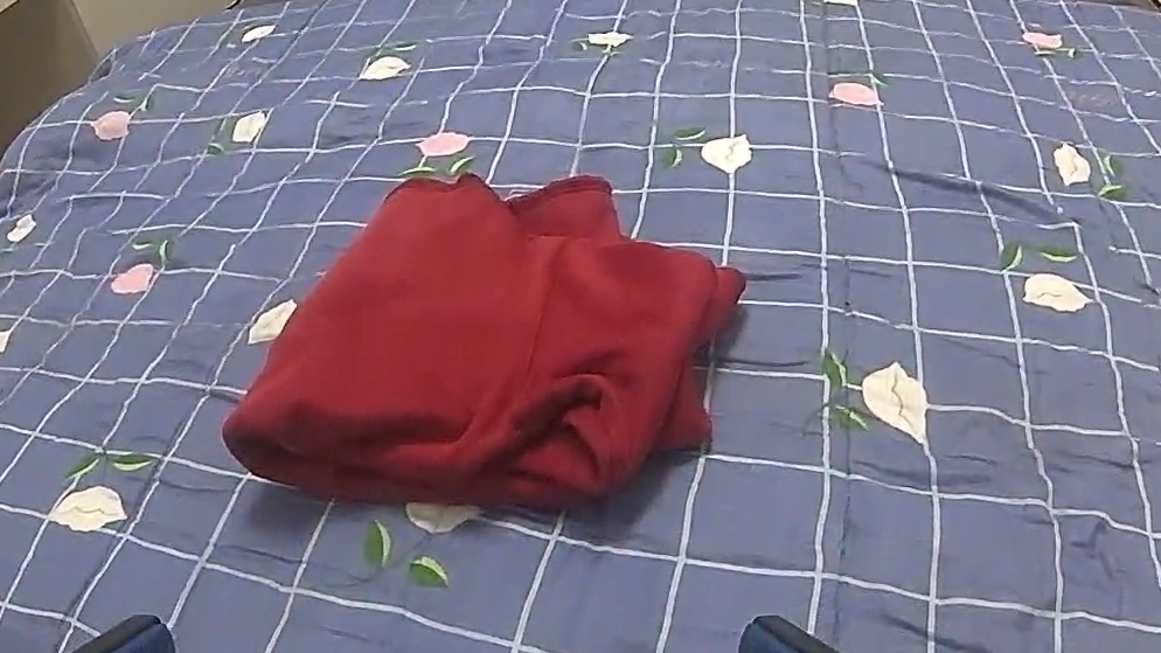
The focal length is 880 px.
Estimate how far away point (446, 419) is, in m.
0.475
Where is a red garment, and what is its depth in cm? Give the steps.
Position in the image: (481, 349)
Endpoints: (281, 333), (701, 346)
Size in the image = sqrt((701 - 281)^2 + (346 - 333)^2) = 420 px
Physical size: about 24.7 cm
Depth = focal length * physical size / size in the image = 880 * 24.7 / 420 = 51.8 cm
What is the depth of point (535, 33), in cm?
89.1
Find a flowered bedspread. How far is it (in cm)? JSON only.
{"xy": [1045, 375], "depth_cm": 44.7}
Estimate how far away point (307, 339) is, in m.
0.514
